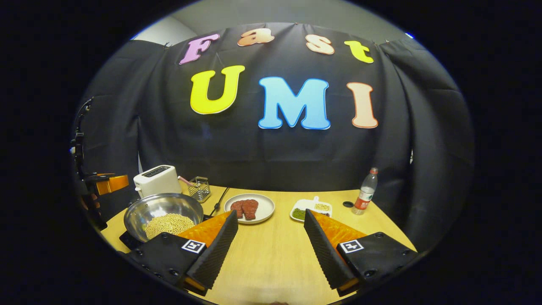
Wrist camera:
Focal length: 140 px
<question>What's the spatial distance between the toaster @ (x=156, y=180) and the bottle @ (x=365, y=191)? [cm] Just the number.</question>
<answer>83.2</answer>
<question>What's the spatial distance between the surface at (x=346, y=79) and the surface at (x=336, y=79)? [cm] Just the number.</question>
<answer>6.9</answer>
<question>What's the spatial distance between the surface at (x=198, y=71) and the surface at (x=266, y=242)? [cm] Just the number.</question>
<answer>103.0</answer>
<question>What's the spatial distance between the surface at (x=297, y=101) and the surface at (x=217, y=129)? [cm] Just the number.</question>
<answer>44.8</answer>
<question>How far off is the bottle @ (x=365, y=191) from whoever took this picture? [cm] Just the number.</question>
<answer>41.7</answer>
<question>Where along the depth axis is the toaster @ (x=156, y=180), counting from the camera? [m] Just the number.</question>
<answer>0.399</answer>
